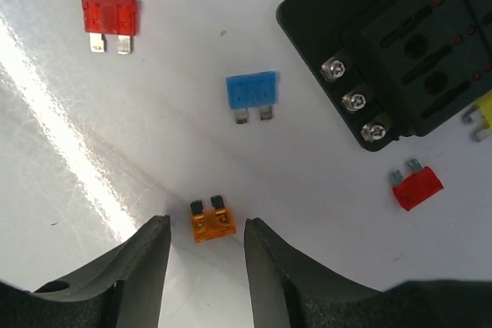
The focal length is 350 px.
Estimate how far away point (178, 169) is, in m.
0.147
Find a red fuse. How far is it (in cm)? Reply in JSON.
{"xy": [410, 191], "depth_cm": 15.1}
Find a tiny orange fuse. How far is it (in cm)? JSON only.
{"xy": [212, 224], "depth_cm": 15.2}
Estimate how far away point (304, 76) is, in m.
0.136
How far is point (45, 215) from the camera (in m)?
0.152
